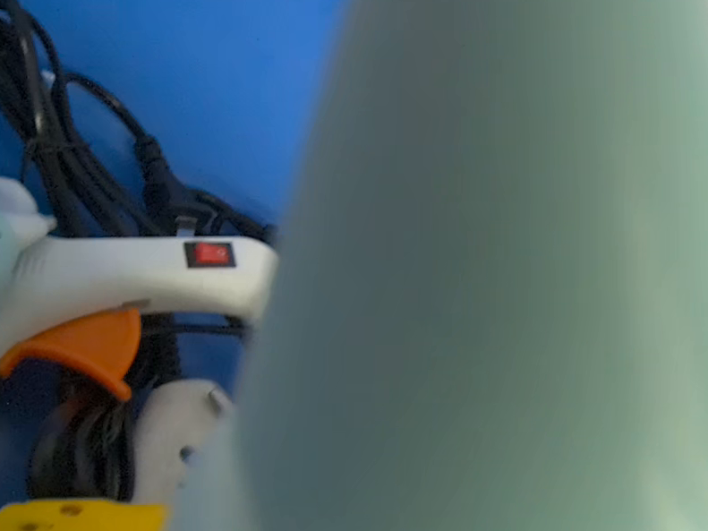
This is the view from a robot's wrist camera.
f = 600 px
What's the z-distance of the spot at pixel x=159, y=86 from the camera? Use centimetres. A rough figure will do. -> It's 29 cm away.
From the camera's viewpoint, is the spot at pixel x=204, y=207 closer in than the spot at pixel x=89, y=329? -> No.
So how far away from us is the spot at pixel x=249, y=66 in this picture? Use centimetres. A rough figure will do. -> I'd estimate 28 cm.
Tell me the distance between the camera and the spot at pixel x=240, y=204. Use centimetres. A rough figure will do. -> It's about 31 cm away.
Need depth of the spot at pixel x=201, y=252 from the camera. Use centimetres. A rough figure will do. -> Estimated at 22 cm.
How far is the spot at pixel x=176, y=262 from where the picture was taken? Use centimetres. A rough figure will do. -> It's about 21 cm away.
